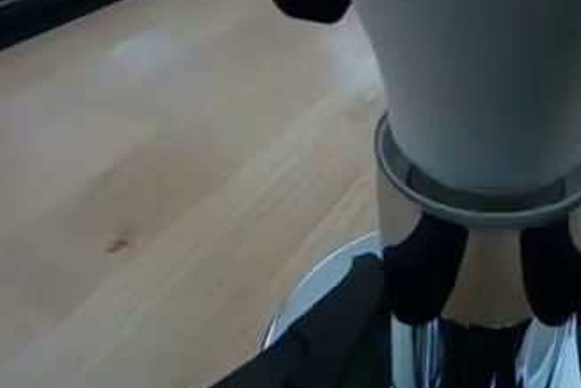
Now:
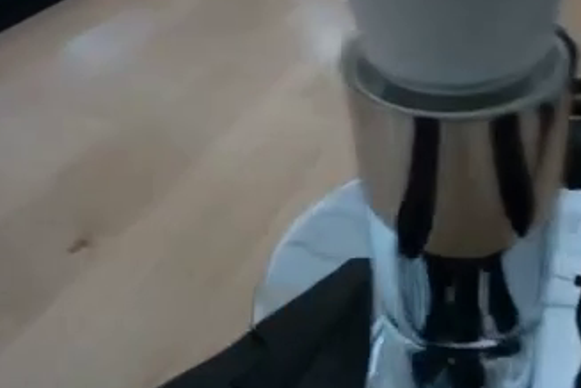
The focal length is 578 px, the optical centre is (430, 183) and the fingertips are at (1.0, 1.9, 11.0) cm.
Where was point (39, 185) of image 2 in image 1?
[82, 183]
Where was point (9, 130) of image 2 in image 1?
[55, 126]
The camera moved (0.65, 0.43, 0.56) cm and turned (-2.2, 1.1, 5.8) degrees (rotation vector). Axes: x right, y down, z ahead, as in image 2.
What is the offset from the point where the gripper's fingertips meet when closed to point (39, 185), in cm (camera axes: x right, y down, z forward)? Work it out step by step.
Same point in image 1: (82, 183)
Lens distortion: small
Corrected for the turn = (82, 183) rotated by (2.2, -1.1, -5.8) degrees = (68, 197)
Shift in x = 68 - 39 = 29 px
Pixels from centre = 68 - 430 = -362 px
Depth = (focal length * move right - pixels from centre * move ahead) / shift = (578 * 0.65 - (-362) * 0.56) / 29 = (375.7 - (-202.72)) / 29 = 578.42 / 29 = 19.9 cm
Right of the camera ~ -13.6 cm
Down from the camera ~ 0.1 cm
Offset = (right, down, depth) - fingertips = (-13.6, 0.1, 19.9) - (1.0, 1.9, 11.0) = (-14.6, -1.8, 8.9) cm
Between the fingers? no
